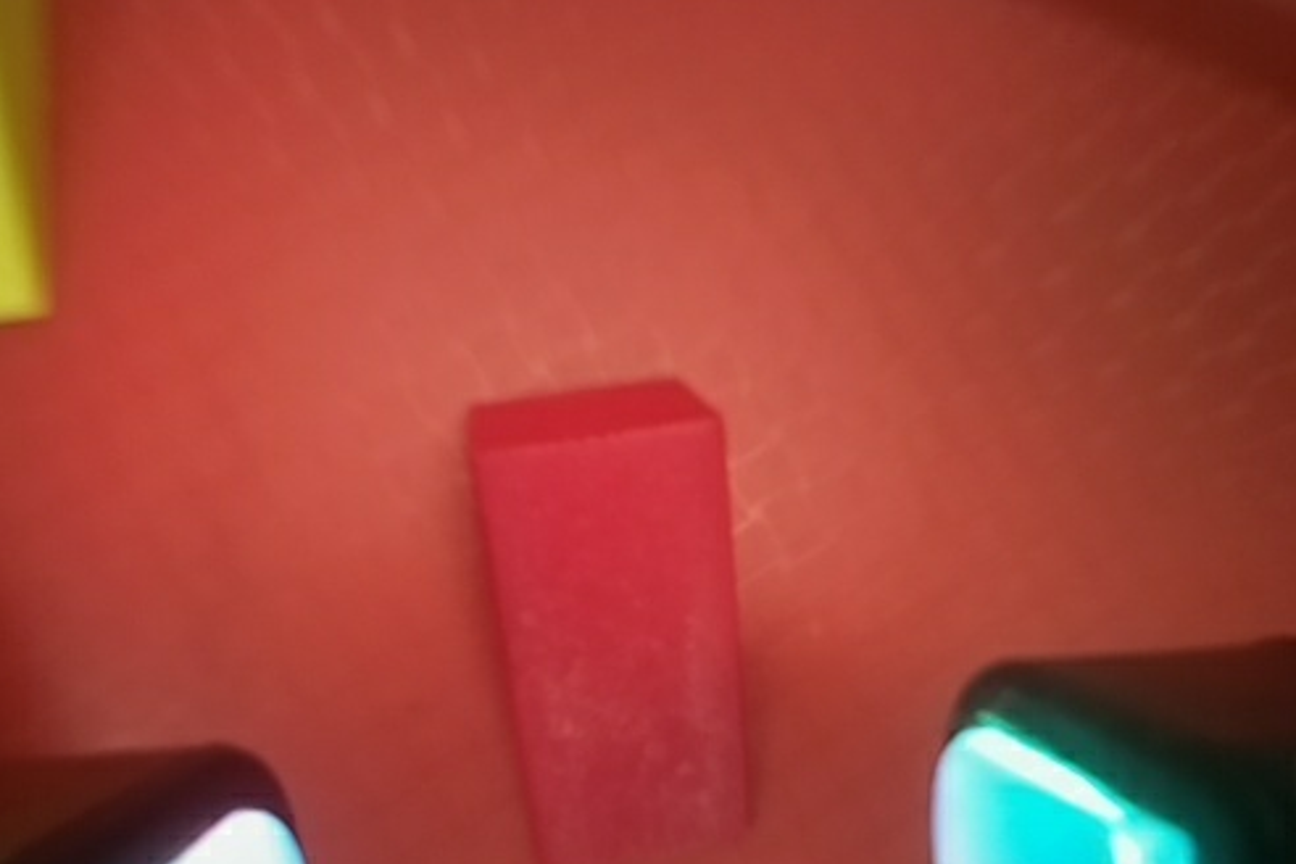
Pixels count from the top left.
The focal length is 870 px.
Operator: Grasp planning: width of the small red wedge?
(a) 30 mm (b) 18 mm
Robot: a
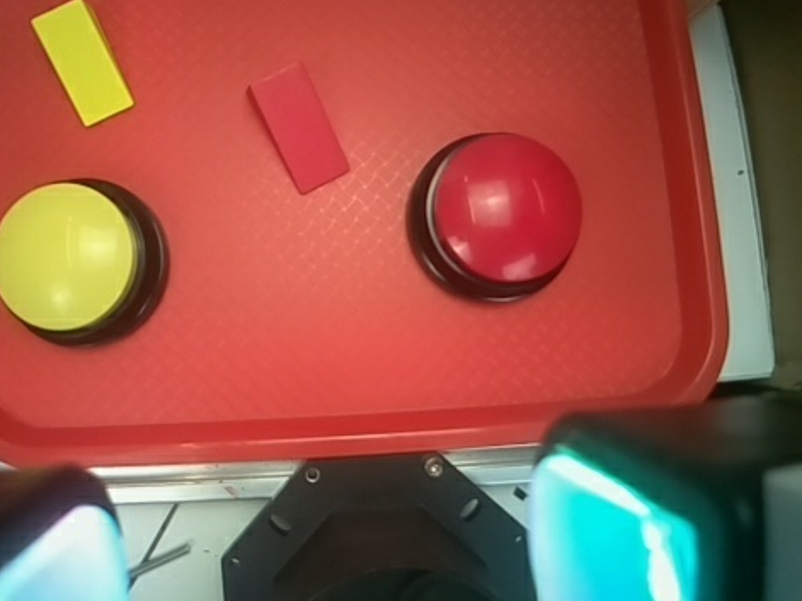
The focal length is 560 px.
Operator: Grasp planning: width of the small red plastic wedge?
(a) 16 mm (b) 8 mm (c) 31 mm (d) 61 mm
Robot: c
